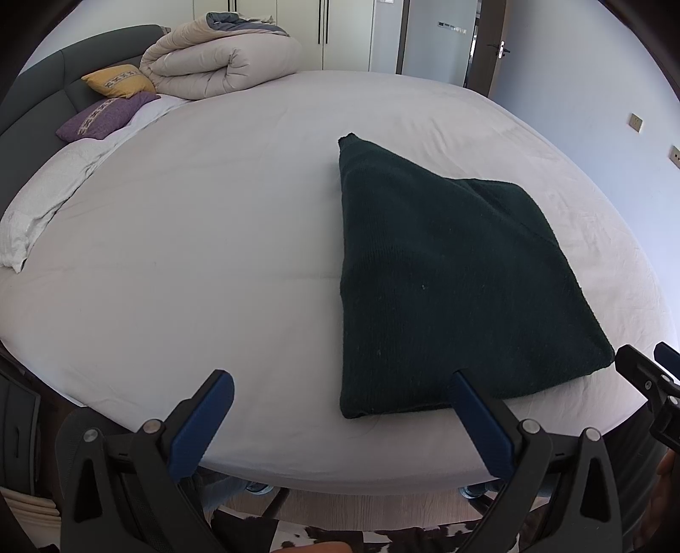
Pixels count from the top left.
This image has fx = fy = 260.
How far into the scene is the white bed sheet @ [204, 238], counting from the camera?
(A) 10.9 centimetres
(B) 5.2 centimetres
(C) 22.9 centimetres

C

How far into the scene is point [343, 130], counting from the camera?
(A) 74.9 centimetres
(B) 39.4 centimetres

B

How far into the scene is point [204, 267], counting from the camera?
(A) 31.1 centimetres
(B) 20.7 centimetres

B

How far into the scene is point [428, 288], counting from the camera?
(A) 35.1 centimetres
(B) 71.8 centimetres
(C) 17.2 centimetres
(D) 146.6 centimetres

C

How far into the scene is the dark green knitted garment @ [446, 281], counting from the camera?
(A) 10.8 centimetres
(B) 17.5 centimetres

B

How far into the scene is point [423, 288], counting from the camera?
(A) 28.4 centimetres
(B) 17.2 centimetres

B

